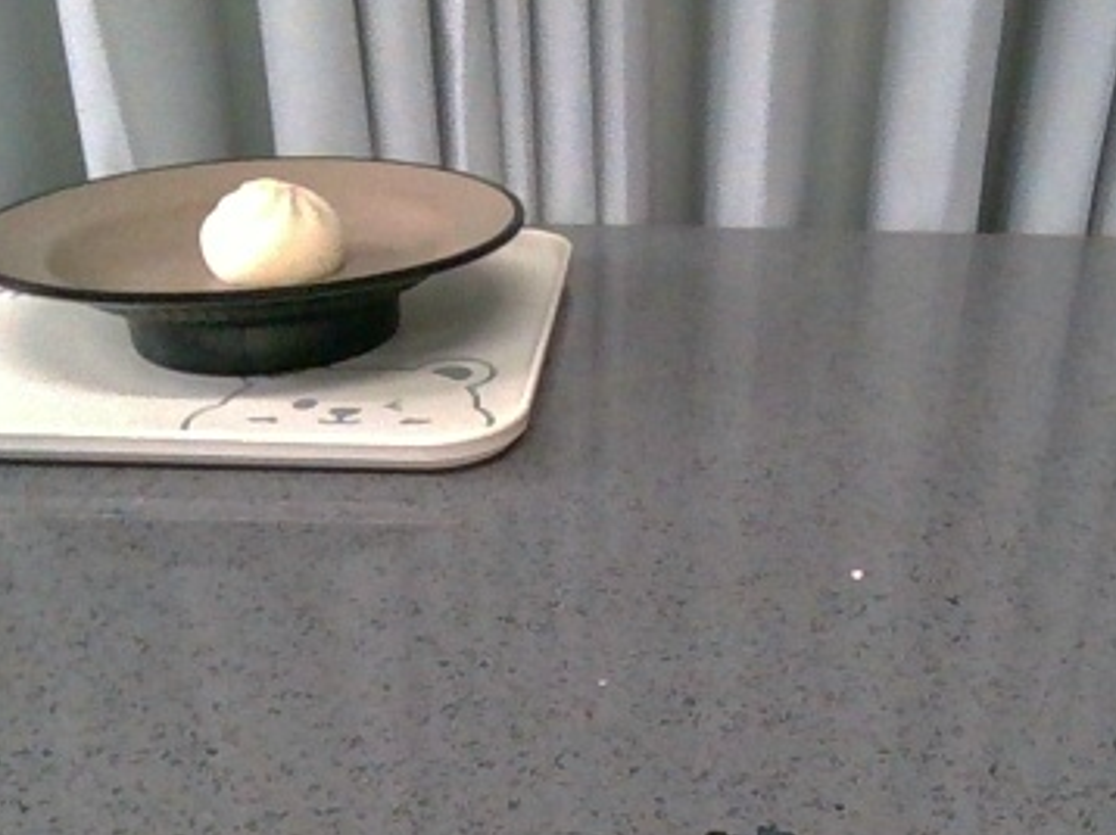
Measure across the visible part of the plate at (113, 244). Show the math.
True size ≈ 18.0 cm
Edges: (0, 284), (498, 249)
Size in the image = √((498 - 0)² + (284 - 249)²) = 499 px
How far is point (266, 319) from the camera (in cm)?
46.5
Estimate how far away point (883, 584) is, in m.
0.362
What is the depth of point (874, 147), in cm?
71.4
